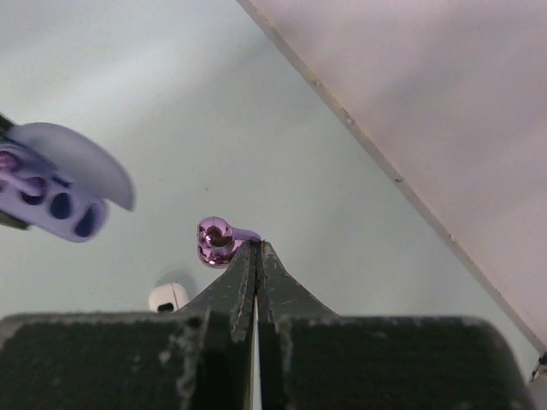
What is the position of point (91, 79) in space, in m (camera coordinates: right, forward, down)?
(-0.238, 0.468, -0.165)

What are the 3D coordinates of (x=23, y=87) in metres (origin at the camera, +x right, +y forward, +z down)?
(-0.308, 0.435, -0.144)

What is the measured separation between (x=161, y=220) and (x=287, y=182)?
187mm

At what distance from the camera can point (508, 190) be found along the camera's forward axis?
1.668ft

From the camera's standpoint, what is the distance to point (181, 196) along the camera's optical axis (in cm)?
47.6

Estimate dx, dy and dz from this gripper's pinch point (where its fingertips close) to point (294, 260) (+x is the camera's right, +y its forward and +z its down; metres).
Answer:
(0.036, 0.367, 0.061)

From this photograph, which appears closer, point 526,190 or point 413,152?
point 526,190

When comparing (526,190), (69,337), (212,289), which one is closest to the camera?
(69,337)

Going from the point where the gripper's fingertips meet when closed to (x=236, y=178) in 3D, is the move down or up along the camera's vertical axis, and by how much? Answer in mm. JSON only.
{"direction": "up", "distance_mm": 55}

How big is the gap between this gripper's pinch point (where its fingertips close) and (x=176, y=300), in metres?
0.31

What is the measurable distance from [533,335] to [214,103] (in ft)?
2.16

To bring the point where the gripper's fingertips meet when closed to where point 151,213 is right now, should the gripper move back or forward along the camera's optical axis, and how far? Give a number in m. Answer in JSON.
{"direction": "forward", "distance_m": 0.308}

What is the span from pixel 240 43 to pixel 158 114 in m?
0.18

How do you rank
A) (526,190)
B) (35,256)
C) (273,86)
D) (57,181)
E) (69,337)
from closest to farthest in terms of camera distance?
(69,337)
(57,181)
(35,256)
(526,190)
(273,86)

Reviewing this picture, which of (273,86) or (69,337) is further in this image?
(273,86)

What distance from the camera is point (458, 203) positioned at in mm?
579

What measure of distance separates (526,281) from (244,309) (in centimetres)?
65.3

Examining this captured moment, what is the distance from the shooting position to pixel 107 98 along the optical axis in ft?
1.54

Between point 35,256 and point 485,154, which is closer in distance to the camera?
point 35,256

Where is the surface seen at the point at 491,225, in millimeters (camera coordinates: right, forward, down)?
(327, 564, 32)

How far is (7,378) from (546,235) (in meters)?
0.62

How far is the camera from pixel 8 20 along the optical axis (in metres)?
0.45

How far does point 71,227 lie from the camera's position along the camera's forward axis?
17.1 centimetres

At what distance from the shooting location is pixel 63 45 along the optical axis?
0.47m

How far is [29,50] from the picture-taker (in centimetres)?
44.7

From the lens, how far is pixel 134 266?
43.5 centimetres

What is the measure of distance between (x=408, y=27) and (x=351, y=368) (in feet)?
1.67
